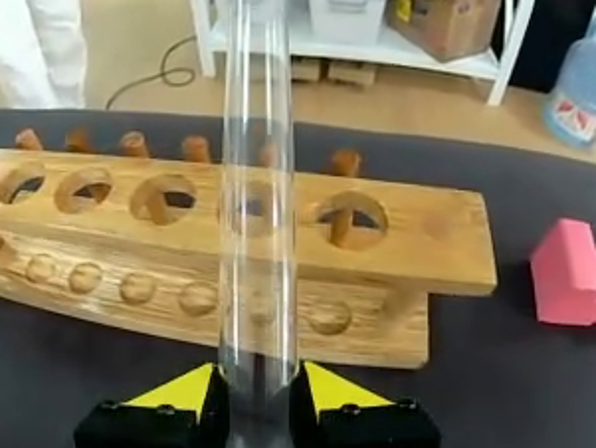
Can you measure the wooden rack at pixel (200,238) to the spot at pixel (341,181)? Give it in inches. Roughly is fine. Digits only. 2
How far is the wooden rack at pixel (200,238) from where the picture was taken? Give it in inches. Roughly is fine. Digits only. 5
Report the depth value at the pink block at pixel (595,280). Give it in inches. Roughly is fine. Digits only. 7
Length of the straight line joining the spot at pixel (86,213) and the pink block at pixel (595,280)? Give it in inches. Roughly is fine. Digits only. 9
Please compare the spot at pixel (226,282) and the spot at pixel (86,213) and say which is nearer to the camera. spot at pixel (226,282)
